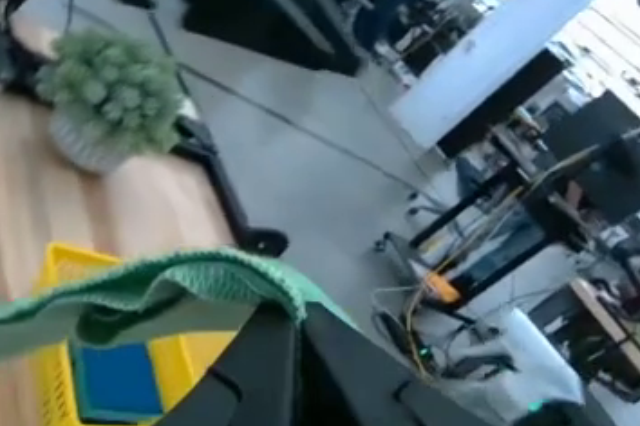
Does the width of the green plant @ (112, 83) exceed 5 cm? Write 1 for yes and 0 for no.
1
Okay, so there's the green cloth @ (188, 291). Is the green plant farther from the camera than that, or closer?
Farther
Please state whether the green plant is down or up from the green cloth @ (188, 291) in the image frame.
Up
